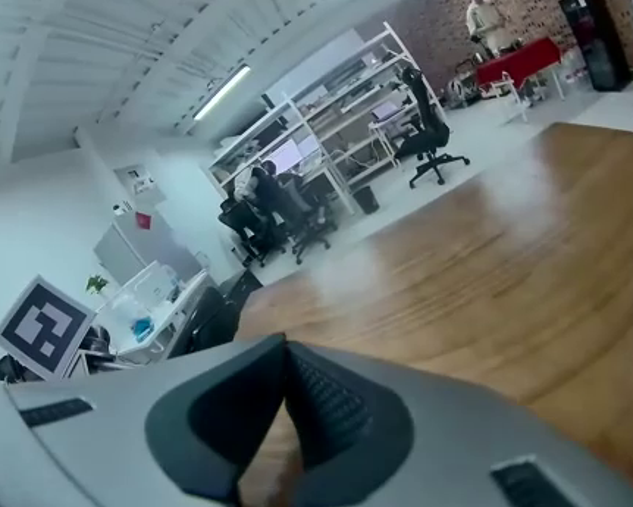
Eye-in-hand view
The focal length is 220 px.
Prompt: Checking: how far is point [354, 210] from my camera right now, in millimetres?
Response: I'd say 2674 mm.

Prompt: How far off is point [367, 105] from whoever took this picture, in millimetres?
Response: I'd say 2774 mm.

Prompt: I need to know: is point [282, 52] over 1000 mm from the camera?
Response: Yes.

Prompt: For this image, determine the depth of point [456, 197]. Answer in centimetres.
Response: About 42.0 cm.

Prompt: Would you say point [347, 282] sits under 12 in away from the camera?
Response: No.

